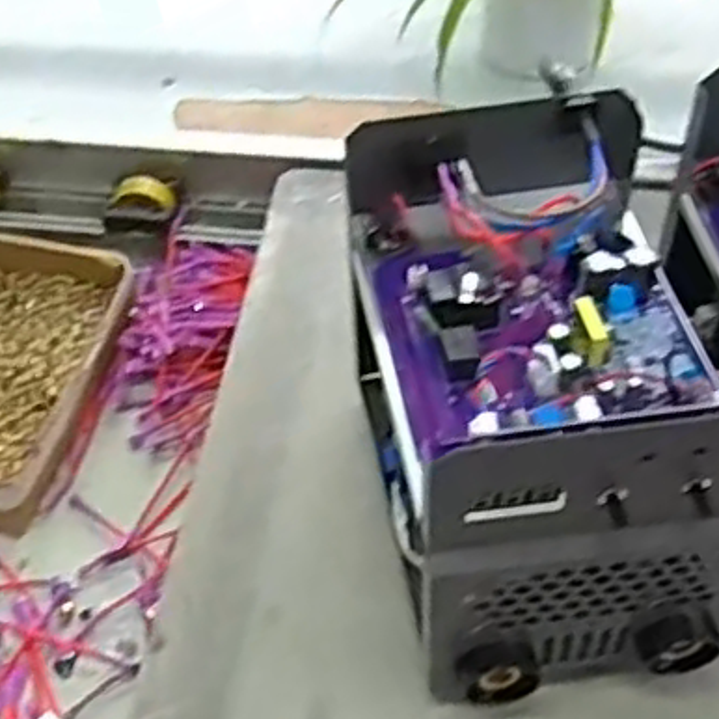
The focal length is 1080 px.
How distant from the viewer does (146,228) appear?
32.47 inches

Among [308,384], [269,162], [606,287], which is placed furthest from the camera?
[269,162]

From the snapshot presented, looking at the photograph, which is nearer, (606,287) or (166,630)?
(606,287)

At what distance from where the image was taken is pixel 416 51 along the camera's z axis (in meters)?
0.835

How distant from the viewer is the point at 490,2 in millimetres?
849

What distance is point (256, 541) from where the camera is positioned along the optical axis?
59.3 cm

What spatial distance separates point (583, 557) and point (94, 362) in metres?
0.400

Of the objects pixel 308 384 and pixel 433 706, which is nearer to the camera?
pixel 433 706

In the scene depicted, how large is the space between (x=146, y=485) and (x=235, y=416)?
10.2cm

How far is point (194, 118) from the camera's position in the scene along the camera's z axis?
2.779 ft

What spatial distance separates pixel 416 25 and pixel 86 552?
0.463 metres

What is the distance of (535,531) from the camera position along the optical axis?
44.2 centimetres

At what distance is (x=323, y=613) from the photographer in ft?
1.872

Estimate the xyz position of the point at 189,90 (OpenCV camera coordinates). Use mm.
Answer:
(-138, -218, 866)

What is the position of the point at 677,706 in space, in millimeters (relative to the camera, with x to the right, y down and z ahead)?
(155, 170, 535)

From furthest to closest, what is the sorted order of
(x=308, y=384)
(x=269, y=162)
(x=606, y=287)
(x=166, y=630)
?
(x=269, y=162), (x=308, y=384), (x=166, y=630), (x=606, y=287)

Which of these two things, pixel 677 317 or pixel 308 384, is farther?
pixel 308 384

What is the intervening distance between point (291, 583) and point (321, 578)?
1.6cm

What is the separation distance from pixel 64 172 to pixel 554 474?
0.569 meters

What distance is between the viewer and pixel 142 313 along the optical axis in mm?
779

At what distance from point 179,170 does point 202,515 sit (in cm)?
34.6

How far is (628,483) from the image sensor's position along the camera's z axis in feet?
1.412

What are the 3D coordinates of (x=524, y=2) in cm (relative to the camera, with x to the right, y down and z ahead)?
(12.5, -27.1, 82.1)
